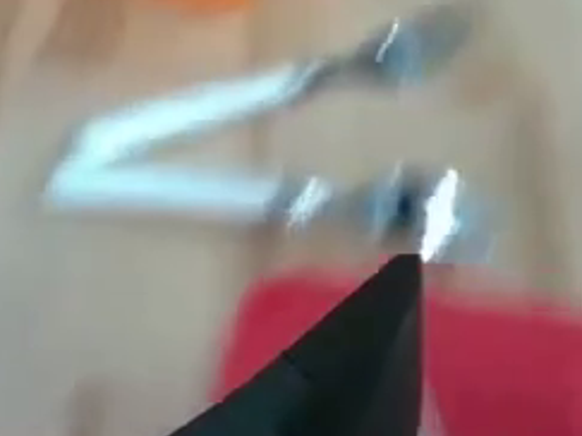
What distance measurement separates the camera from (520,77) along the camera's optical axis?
324 millimetres

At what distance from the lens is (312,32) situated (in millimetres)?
338

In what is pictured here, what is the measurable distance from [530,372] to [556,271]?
0.161ft

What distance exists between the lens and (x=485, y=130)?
0.314 metres

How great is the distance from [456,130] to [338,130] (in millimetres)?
48

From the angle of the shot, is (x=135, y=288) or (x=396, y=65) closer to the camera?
(x=135, y=288)

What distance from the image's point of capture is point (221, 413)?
0.226ft

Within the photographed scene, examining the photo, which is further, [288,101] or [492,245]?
[288,101]

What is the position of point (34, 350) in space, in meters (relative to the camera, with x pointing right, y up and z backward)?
(-0.084, -0.044, -0.290)

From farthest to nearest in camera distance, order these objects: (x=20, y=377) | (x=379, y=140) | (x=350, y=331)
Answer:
(x=379, y=140), (x=20, y=377), (x=350, y=331)

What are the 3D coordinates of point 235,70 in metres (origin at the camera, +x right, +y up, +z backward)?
(-0.021, 0.061, -0.331)

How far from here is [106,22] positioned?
0.345 metres

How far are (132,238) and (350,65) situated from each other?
0.112m

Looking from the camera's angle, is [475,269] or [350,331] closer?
[350,331]

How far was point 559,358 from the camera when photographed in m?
0.238

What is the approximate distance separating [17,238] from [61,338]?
43 mm

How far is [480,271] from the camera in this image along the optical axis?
28.9 cm

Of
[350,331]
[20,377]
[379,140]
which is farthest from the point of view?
[379,140]

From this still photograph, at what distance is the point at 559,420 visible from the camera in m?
0.265

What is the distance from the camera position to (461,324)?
23.3cm

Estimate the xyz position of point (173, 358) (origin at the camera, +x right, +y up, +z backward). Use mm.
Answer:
(-38, -48, -285)

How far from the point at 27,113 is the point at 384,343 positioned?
278 millimetres
